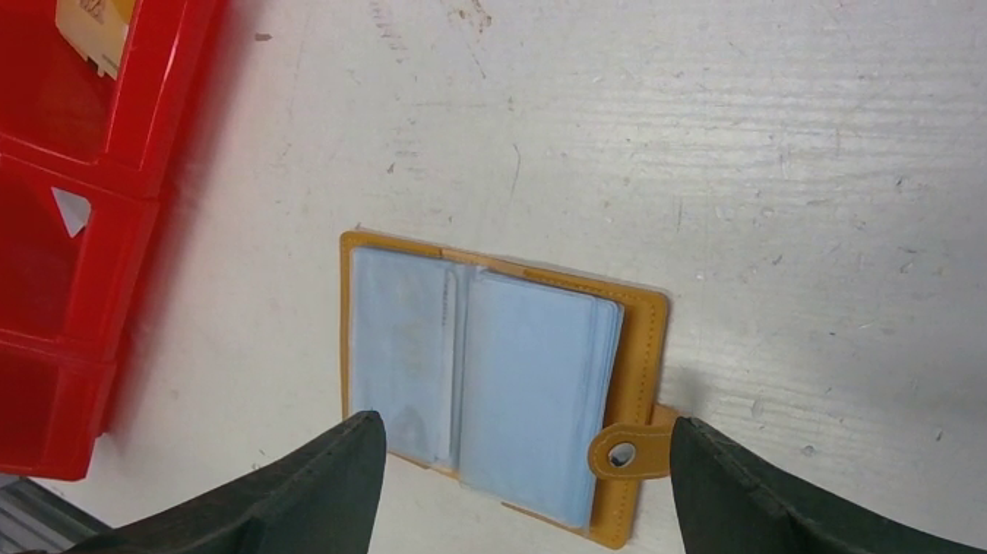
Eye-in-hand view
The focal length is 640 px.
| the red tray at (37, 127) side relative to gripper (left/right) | left |
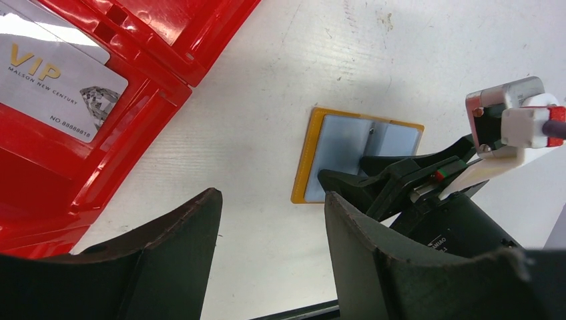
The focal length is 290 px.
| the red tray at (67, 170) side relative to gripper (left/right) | left |
